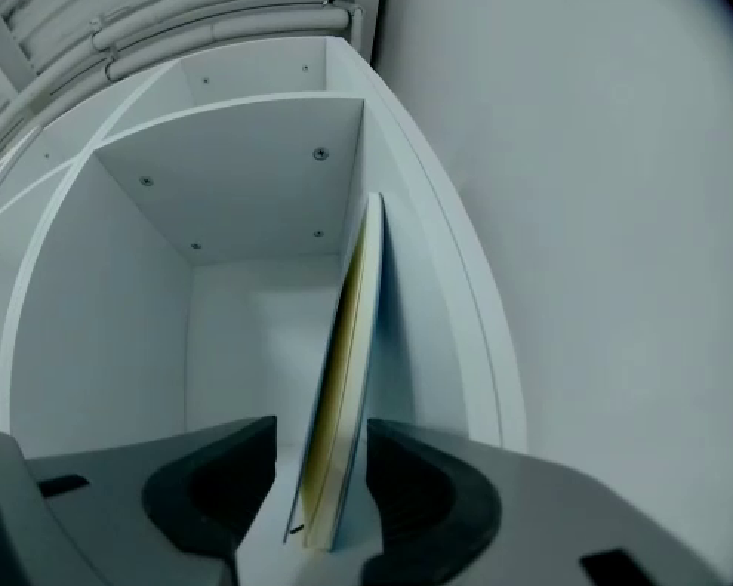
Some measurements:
Between point (455, 389) and point (202, 385), the one closer to the camera is point (455, 389).
The camera sees point (329, 139) at a depth of 18.8 centimeters.
The camera is separated from point (176, 125) by 12.5 centimeters.
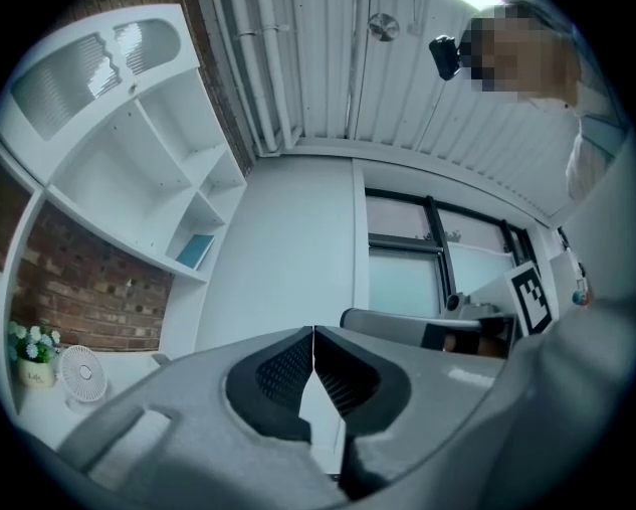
Between point (284, 154) and point (298, 195), the one closer to the camera is point (298, 195).
The camera sees point (262, 344) at a depth of 7.6 centimeters.
The camera is separated from point (190, 311) by 58.3 centimeters.
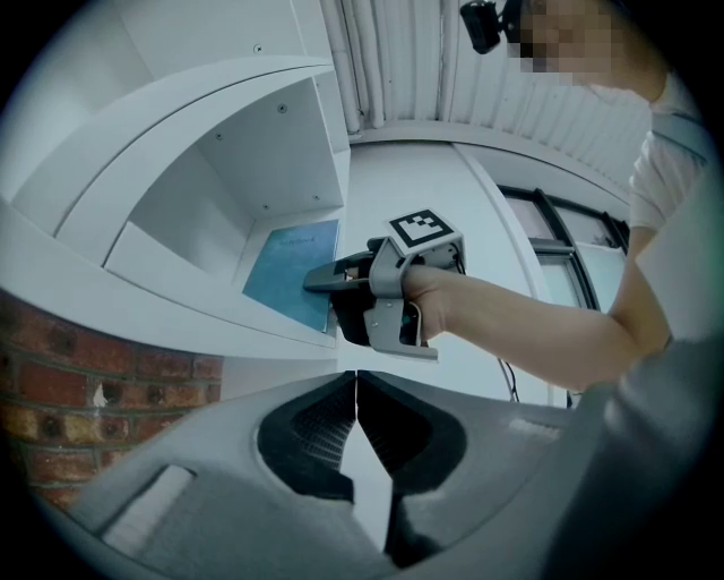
Between point (325, 303) and point (376, 250), the one closer to the camera is point (376, 250).
The camera sees point (235, 359) at a depth of 28.1 centimeters.
The camera is separated from point (231, 323) by 6.8 centimeters.
